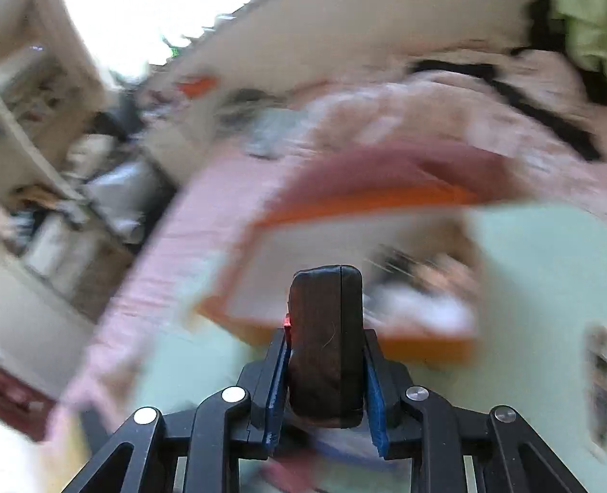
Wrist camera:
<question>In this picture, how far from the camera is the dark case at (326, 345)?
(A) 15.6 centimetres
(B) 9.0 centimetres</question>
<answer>B</answer>
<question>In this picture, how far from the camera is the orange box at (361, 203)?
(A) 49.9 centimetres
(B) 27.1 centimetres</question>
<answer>B</answer>
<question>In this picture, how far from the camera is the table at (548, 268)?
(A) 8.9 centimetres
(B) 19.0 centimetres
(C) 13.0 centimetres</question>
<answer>B</answer>
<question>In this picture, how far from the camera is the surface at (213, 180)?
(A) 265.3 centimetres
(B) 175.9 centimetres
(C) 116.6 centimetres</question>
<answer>C</answer>
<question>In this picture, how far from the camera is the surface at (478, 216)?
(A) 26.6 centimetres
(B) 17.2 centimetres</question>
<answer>A</answer>
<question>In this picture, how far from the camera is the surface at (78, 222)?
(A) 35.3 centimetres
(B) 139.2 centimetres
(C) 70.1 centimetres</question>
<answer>B</answer>
